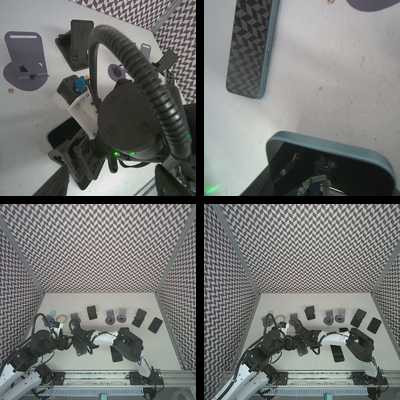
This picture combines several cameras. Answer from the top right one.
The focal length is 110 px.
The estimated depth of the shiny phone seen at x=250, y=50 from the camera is 16.0 cm.
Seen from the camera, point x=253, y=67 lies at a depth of 15.7 cm.
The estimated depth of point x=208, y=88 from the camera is 21.7 cm.
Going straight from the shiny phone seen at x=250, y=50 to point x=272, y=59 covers 3.2 cm.
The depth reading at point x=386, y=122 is 8.6 cm.
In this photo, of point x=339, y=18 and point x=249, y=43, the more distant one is point x=249, y=43.
